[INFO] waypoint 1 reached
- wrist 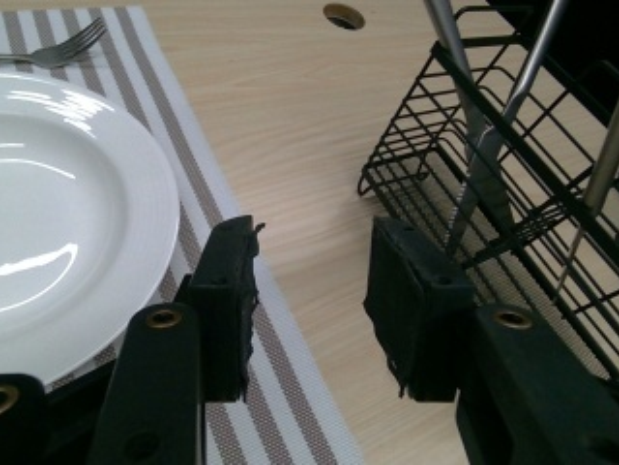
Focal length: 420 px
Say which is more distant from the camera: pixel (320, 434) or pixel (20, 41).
Pixel (20, 41)

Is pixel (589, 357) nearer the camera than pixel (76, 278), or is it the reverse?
Pixel (76, 278)

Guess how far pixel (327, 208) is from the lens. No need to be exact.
13 inches

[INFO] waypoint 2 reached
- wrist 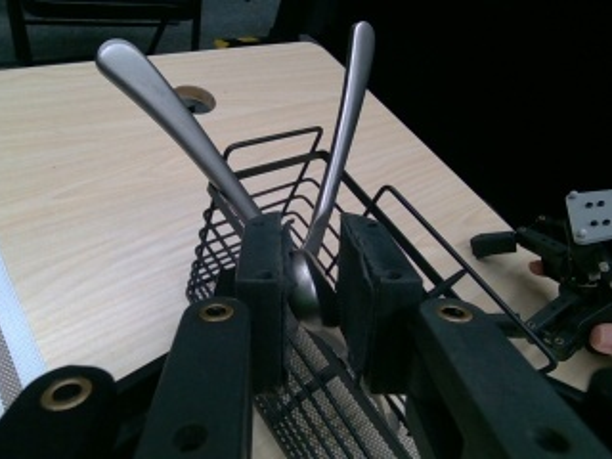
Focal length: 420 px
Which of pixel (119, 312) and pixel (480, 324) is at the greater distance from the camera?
Pixel (119, 312)

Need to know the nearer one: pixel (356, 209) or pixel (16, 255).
Pixel (16, 255)

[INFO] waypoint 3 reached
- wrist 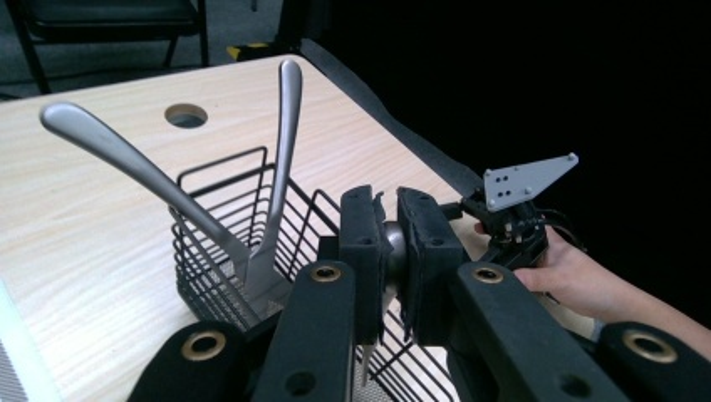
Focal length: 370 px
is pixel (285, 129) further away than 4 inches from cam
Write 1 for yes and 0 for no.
1

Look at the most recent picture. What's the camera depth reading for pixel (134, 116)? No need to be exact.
17 inches

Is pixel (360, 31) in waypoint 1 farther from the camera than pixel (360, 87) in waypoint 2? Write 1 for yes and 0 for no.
1

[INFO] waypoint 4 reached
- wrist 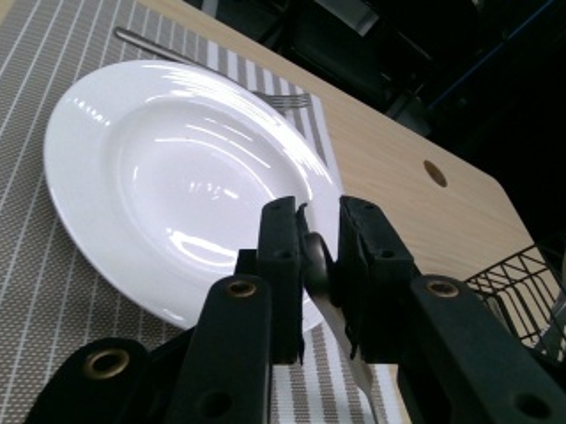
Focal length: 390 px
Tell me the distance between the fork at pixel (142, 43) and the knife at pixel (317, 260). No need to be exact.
12 inches

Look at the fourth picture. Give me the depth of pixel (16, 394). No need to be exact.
6 inches

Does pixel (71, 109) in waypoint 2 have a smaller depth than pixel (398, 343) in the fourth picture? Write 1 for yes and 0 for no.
0

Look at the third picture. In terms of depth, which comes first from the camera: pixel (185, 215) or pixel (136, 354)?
Pixel (185, 215)

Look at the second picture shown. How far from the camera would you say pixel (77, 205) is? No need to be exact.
12 inches

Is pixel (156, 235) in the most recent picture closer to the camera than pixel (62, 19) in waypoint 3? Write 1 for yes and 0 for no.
1

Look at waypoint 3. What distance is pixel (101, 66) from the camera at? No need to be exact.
53 inches

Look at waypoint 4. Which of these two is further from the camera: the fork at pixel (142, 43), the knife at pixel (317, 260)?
The fork

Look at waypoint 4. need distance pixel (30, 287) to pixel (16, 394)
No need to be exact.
2 inches

